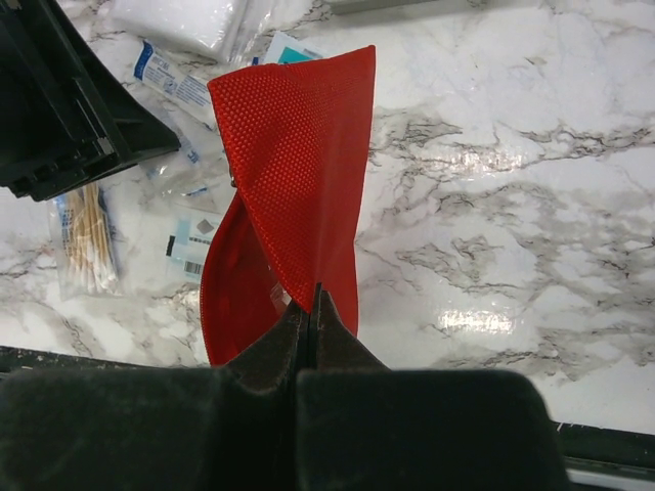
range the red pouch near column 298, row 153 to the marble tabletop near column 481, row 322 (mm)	237
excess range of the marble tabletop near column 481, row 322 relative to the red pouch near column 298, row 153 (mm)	186
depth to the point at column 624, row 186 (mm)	274
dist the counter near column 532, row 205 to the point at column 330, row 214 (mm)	210
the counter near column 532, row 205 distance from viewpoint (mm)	284
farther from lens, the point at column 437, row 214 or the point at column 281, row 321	point at column 437, row 214
